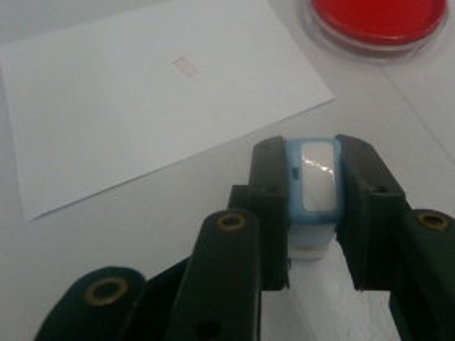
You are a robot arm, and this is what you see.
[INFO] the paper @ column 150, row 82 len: 14.7 cm
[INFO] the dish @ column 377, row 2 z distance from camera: 19.5 cm
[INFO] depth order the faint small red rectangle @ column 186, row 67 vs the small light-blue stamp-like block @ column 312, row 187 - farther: The faint small red rectangle
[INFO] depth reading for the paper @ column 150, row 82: 18.1 cm
